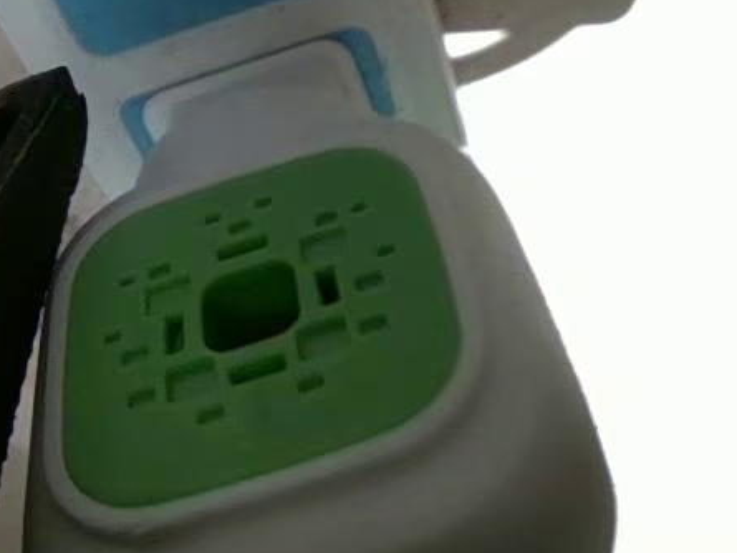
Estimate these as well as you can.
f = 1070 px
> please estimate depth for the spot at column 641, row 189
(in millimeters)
206 mm
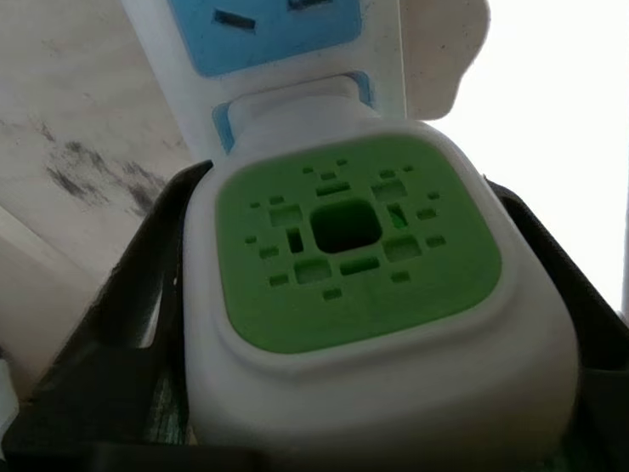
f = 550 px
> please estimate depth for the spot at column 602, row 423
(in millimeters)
71 mm
